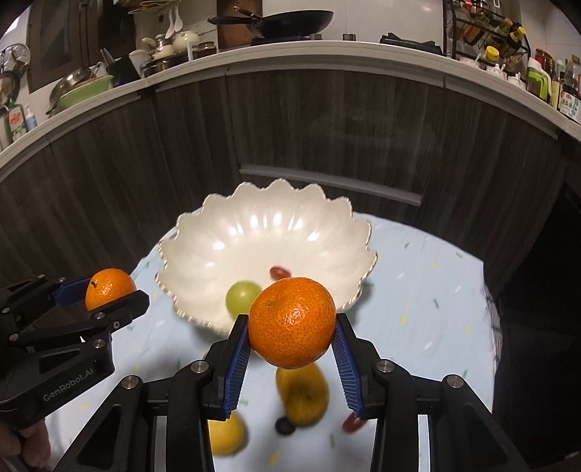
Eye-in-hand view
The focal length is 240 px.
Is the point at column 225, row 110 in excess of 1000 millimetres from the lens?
nope

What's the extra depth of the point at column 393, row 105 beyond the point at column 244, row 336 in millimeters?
387

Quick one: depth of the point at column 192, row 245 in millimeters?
345

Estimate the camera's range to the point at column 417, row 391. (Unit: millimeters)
61

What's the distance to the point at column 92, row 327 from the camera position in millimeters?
90

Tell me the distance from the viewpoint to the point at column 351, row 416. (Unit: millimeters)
179

